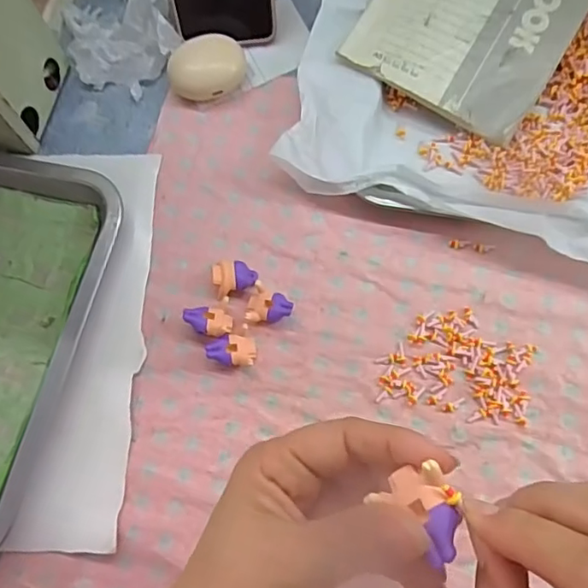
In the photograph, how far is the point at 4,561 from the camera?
1.100 ft

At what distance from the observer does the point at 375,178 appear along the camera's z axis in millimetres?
377

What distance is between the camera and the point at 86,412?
350 millimetres

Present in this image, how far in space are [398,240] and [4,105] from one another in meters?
0.290

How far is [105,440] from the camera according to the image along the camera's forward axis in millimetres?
347

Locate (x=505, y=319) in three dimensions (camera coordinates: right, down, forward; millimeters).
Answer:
(138, 17, 366)

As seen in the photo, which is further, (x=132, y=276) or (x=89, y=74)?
(x=89, y=74)

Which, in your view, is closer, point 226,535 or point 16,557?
point 226,535

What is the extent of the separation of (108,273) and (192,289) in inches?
2.24

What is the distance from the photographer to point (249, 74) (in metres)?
0.445

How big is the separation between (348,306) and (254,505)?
0.633 feet

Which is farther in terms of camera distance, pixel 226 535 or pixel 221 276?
pixel 221 276

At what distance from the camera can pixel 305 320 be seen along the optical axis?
0.376 meters

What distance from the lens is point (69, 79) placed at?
454 millimetres

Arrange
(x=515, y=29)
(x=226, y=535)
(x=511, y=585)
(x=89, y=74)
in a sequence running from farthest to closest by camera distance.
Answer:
(x=89, y=74) > (x=515, y=29) > (x=226, y=535) > (x=511, y=585)

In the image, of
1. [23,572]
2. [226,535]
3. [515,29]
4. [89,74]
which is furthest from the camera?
[89,74]

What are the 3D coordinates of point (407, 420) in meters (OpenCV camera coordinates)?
(0.071, 0.079, 0.349)

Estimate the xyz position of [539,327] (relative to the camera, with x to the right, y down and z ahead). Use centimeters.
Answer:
(16.0, 2.2, 36.2)

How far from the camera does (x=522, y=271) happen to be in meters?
0.375

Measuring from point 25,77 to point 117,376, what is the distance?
23.4 cm

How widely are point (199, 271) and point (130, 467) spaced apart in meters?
0.137

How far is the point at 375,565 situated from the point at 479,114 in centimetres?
32.5

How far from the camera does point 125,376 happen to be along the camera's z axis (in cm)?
36.2
